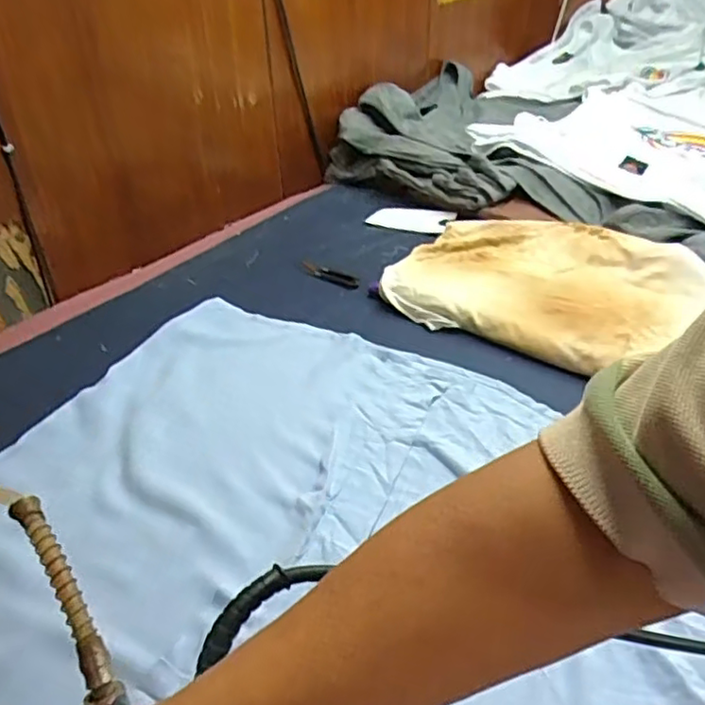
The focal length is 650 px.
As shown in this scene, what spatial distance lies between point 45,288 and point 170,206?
207 millimetres

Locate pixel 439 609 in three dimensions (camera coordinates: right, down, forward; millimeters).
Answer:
(29, 86, 218)

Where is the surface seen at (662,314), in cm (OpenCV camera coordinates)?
(35.8, -4.4, 75.0)

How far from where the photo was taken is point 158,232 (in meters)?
0.908

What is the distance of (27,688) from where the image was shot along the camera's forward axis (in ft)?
1.359

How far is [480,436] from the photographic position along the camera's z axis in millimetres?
604

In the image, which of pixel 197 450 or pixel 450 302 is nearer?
pixel 197 450

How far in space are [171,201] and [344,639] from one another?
80.3 centimetres

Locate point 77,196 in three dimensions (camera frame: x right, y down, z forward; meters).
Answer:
(-0.338, -0.193, 0.800)

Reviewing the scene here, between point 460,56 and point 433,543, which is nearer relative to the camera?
point 433,543

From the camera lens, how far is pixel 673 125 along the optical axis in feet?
3.792

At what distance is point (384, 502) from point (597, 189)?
61.3cm

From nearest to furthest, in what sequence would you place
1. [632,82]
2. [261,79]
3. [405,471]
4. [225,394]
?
1. [405,471]
2. [225,394]
3. [261,79]
4. [632,82]

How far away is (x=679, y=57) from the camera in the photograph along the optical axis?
1419mm

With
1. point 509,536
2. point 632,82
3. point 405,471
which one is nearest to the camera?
point 509,536

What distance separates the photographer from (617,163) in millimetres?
962

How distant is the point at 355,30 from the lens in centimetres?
125.9

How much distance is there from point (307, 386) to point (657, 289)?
16.84 inches

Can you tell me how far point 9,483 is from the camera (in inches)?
21.95

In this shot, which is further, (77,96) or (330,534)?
(77,96)

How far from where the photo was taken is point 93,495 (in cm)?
55.3

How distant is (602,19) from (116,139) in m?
1.264

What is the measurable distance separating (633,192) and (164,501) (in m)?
0.730
